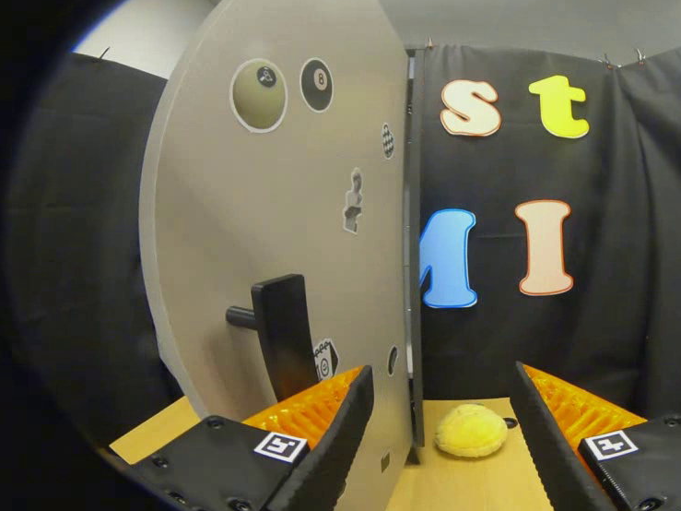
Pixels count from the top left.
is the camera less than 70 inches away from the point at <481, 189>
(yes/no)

yes

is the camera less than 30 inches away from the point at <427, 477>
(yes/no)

yes

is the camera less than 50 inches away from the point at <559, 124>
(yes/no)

yes

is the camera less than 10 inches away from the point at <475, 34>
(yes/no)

no

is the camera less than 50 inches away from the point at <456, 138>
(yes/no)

yes

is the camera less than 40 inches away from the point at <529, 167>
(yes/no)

yes

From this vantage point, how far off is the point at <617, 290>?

21.9 inches

